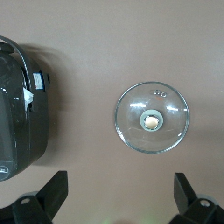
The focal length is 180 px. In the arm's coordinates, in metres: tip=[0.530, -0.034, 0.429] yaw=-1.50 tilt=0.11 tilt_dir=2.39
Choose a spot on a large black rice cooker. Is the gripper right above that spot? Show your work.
Large black rice cooker: pixel (10, 107)
Where the gripper would land: (139, 111)
Error right in the image ~ -0.307 m
Error up in the image ~ 0.041 m
Image right, in the arm's axes = (cos(yaw), sin(yaw)) = (cos(-1.50), sin(-1.50)) = (0.071, -0.997)
Image up, in the arm's axes = (-sin(yaw), cos(yaw)) = (0.997, 0.071)
Move = error right * image right + error up * image up = -0.307 * (0.071, -0.997) + 0.041 * (0.997, 0.071) = (0.019, 0.309) m
New position = tip + move = (0.530, -0.034) + (0.019, 0.309) = (0.549, 0.275) m
Distance to move = sqrt(0.019**2 + 0.309**2) = 0.310 m
Lined up (within 0.02 m)? 0.310 >= 0.02, so no
